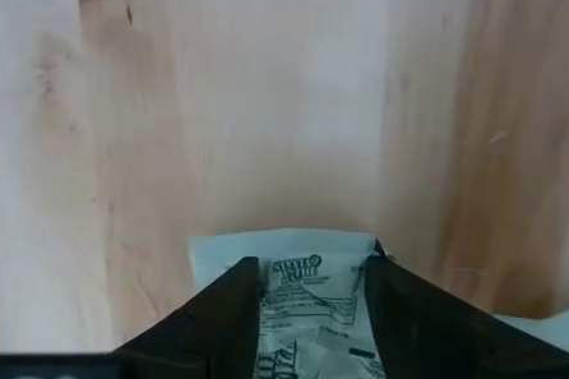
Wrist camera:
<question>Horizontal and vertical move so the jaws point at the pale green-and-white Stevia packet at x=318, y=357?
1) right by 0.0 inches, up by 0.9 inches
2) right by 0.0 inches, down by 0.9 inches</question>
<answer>2) right by 0.0 inches, down by 0.9 inches</answer>
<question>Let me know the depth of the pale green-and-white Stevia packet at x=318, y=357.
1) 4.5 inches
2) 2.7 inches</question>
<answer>1) 4.5 inches</answer>
